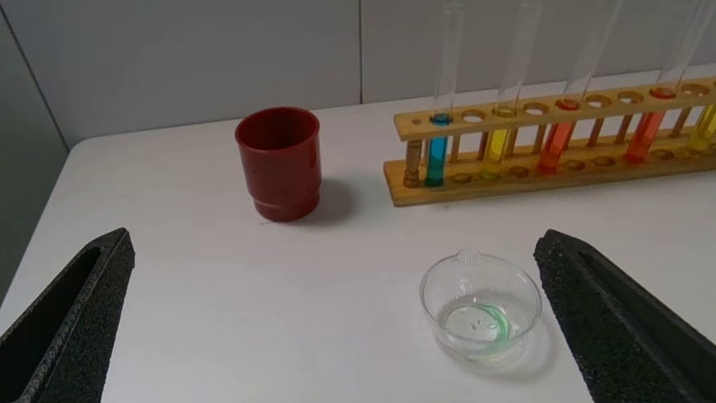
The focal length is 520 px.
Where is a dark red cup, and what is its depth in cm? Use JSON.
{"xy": [277, 132], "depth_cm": 53.8}
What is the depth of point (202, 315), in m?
0.463
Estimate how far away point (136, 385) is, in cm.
41.9
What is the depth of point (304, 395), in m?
0.397
